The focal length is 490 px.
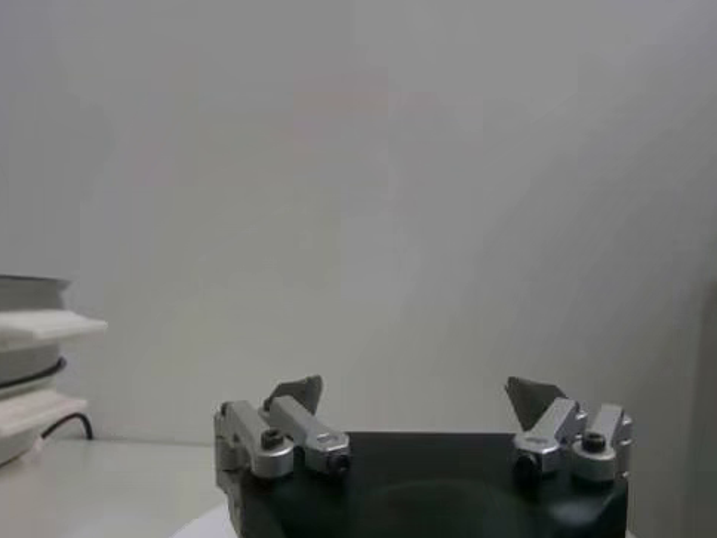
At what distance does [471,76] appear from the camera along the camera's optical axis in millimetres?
661

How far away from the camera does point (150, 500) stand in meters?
0.508

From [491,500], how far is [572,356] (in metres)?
0.595

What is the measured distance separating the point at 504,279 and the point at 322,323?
0.260 m

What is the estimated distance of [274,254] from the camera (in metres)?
0.684

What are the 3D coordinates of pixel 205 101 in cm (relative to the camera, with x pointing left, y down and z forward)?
(21.2, -23.3, 69.2)

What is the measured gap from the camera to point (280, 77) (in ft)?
2.244

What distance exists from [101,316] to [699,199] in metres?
0.852

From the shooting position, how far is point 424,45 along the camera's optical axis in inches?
26.21

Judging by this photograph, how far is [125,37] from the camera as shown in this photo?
2.302ft

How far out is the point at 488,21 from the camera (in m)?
0.657

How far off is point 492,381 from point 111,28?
0.726 m

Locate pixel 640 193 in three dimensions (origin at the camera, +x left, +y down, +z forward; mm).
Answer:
(-394, -106, 647)

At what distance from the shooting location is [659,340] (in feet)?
2.128

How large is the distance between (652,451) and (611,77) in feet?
1.728

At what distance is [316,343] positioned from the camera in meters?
0.678

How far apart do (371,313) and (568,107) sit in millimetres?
395

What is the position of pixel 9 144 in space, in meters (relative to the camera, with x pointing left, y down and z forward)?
(0.487, -0.174, 0.712)
